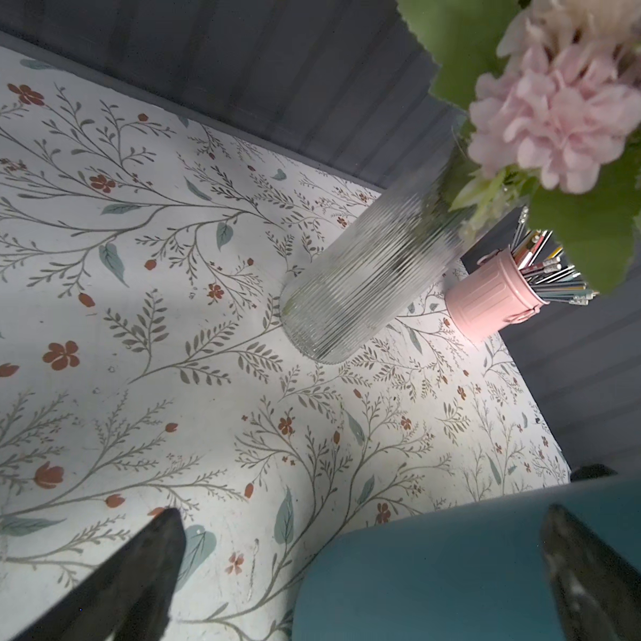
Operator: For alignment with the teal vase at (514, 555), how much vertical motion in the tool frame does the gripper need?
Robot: Down 5.5 centimetres.
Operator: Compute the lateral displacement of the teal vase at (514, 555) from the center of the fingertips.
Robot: Right 6.1 centimetres.
